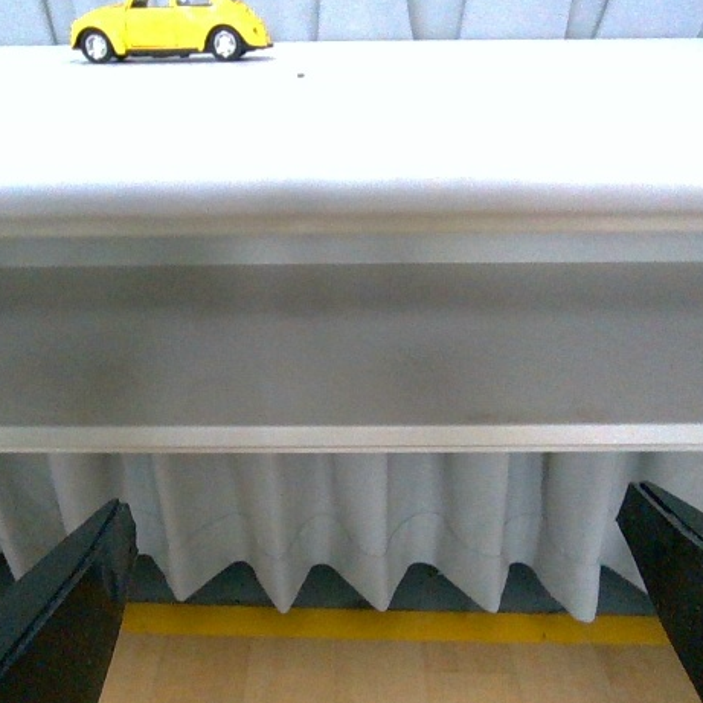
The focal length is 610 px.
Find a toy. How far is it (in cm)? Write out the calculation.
Pixel: (157, 25)
Edge pixels: (72, 28), (264, 26)
Size in pixels = √((264 - 72)² + (28 - 26)²) = 192 px
Actual size ≈ 14.6 cm
Depth = focal length × actual size / size in pixels = 610 × 14.6 / 192 = 46.4 cm
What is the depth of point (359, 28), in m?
0.557
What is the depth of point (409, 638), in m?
0.843
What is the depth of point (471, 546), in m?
0.824
